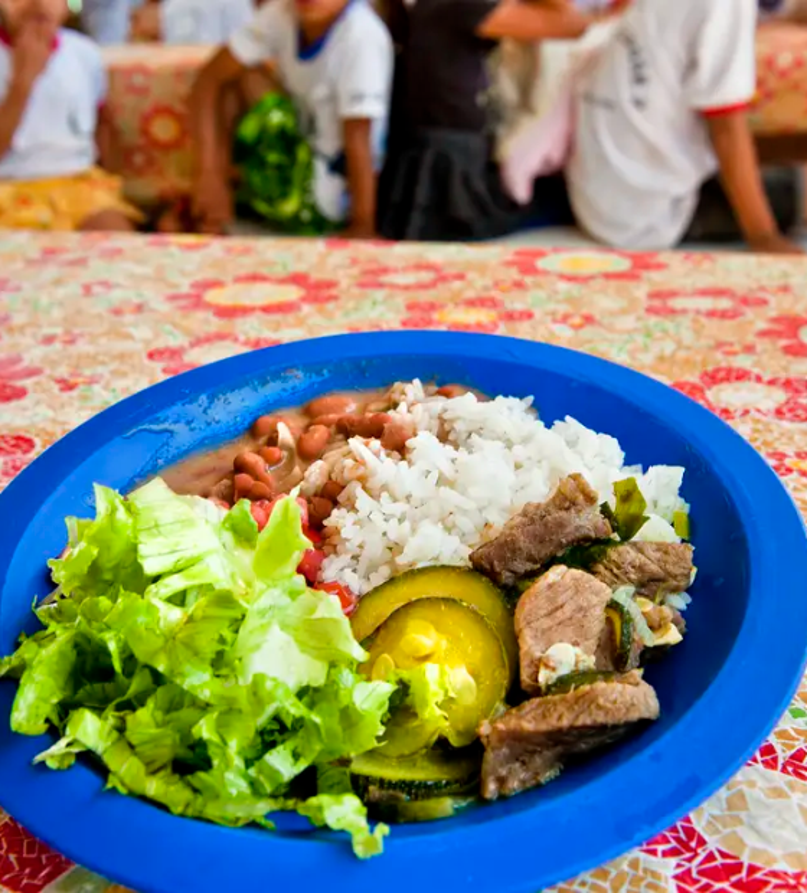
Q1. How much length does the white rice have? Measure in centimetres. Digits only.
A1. 12.2

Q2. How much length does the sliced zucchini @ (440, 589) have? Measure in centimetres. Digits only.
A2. 4.4

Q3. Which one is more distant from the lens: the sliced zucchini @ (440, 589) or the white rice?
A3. white rice

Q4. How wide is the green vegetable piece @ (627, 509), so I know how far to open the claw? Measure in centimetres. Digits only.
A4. 1.2

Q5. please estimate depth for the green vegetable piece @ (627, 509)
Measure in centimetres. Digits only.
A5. 46.1

